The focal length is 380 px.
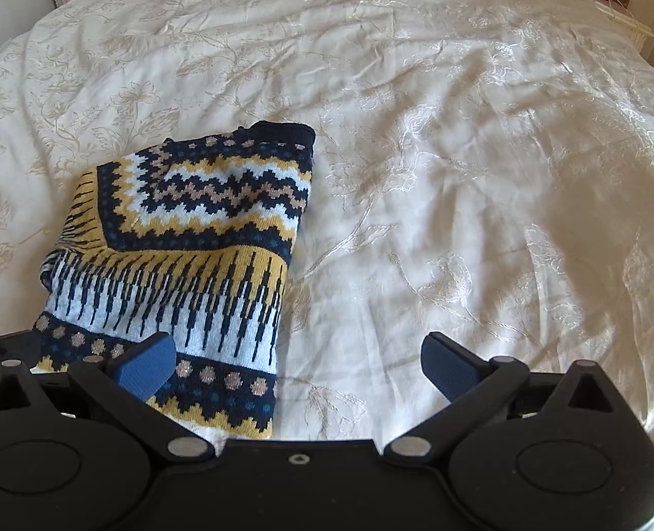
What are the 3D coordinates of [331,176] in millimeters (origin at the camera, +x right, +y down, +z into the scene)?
(4, -79, 326)

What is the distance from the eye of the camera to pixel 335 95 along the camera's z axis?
397 millimetres

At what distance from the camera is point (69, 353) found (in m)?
0.21

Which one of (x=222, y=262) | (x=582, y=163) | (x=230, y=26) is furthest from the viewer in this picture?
(x=230, y=26)

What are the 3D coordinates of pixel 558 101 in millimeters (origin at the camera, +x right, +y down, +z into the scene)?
(329, -223, 416)

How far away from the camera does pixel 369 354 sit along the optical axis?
0.25 meters

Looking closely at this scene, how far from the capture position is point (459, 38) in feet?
1.63

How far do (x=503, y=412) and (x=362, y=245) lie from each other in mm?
227

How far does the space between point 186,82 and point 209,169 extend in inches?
7.69

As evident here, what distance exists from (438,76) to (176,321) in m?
0.41

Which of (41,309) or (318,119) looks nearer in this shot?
(41,309)

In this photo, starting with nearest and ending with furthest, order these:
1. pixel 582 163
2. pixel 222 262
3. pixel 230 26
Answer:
pixel 222 262 → pixel 582 163 → pixel 230 26

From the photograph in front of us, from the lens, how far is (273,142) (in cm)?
31.6

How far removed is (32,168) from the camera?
330 millimetres

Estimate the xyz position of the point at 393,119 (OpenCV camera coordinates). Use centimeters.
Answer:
(7.2, -15.3, 37.2)

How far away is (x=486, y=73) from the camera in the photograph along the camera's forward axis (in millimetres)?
433

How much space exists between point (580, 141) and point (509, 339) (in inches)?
11.20

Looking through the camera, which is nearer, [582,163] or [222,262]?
[222,262]

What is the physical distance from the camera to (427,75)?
42.2 cm

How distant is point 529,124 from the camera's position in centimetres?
37.9

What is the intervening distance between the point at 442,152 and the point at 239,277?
0.23 m

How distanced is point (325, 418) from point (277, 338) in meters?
0.06
